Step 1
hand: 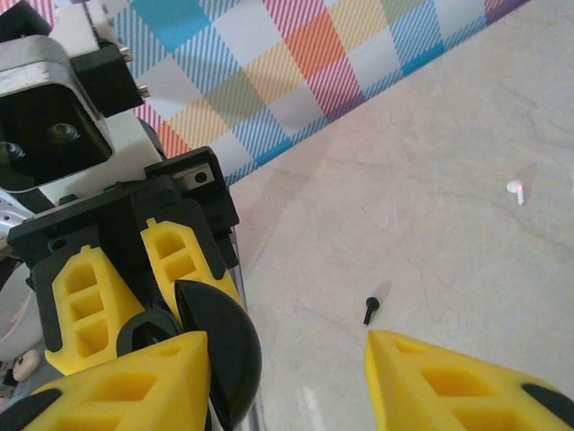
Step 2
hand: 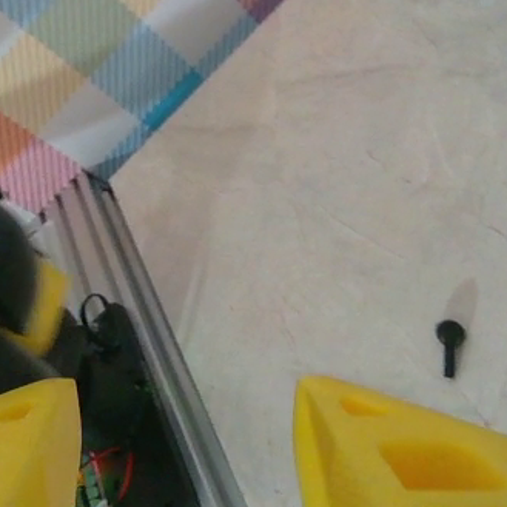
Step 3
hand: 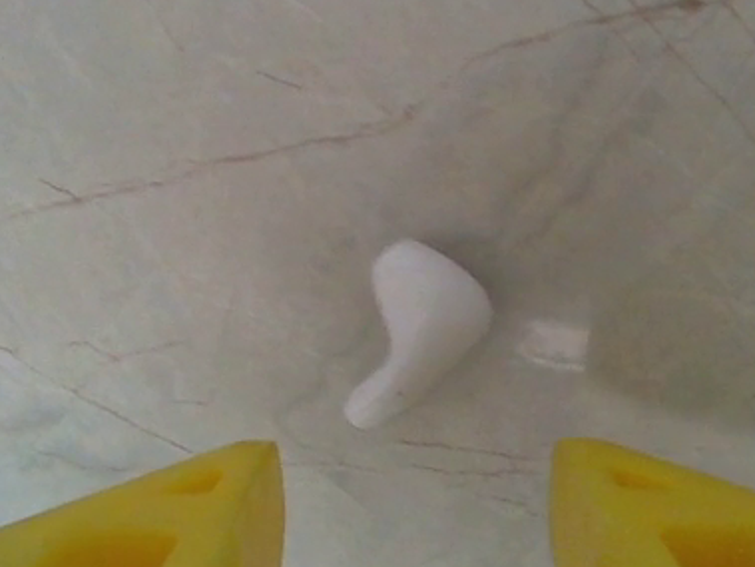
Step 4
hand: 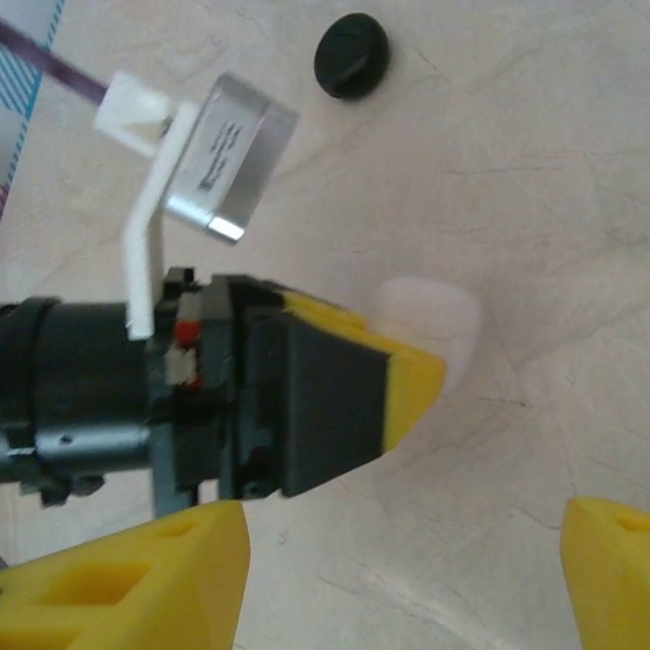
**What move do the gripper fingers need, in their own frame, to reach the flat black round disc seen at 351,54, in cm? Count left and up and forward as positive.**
2.8, 7.8, 27.5

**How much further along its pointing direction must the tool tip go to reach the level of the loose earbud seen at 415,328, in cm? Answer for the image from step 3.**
2.0

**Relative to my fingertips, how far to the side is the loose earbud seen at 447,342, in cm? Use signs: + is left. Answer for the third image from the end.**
-15.3

